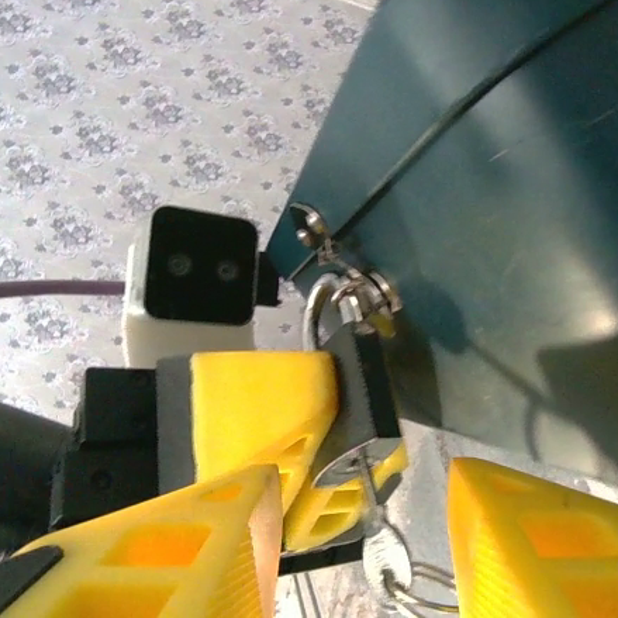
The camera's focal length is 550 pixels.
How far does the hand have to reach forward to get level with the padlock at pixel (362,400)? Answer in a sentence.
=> Measured along the approach axis, the fingertips are short of the padlock at pixel (362,400) by 2.5 centimeters.
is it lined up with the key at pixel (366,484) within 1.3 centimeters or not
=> no
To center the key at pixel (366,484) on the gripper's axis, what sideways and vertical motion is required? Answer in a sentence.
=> In the gripper frame, pointing the fingers straight at the key at pixel (366,484) calls for a shift of 0.1 centimeters right and 3.2 centimeters down.
